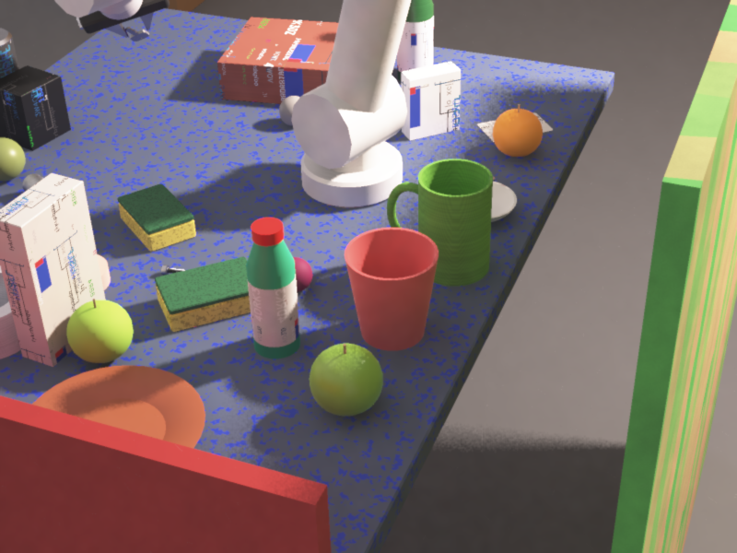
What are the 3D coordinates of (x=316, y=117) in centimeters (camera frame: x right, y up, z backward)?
(-6.0, 18.3, -136.5)

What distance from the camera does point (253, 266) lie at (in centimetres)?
112.7

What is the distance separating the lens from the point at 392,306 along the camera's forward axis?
45.03 inches

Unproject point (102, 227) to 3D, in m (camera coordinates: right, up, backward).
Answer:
(-0.311, 0.058, -1.387)

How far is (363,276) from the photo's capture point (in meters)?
1.129

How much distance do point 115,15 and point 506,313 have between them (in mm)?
1144

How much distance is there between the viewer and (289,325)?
1164 mm

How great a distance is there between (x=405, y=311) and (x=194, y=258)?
0.297 meters

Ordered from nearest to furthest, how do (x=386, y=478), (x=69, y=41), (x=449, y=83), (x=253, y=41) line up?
(x=386, y=478) < (x=449, y=83) < (x=253, y=41) < (x=69, y=41)

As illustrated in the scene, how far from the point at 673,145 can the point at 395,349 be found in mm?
1882

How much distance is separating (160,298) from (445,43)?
7.562 ft

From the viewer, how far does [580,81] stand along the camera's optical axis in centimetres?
166.8

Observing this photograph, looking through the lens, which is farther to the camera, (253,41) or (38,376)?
(253,41)

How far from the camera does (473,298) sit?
49.45 inches

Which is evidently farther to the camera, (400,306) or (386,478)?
(400,306)

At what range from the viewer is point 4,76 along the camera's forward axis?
5.059ft

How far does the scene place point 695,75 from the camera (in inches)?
125.67
